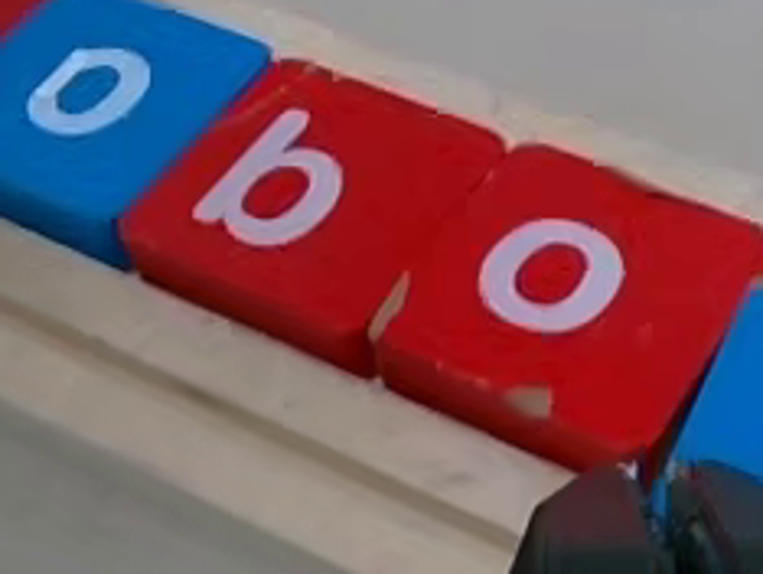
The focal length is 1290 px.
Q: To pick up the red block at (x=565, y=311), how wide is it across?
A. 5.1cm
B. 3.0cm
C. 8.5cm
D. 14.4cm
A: B. 3.0cm
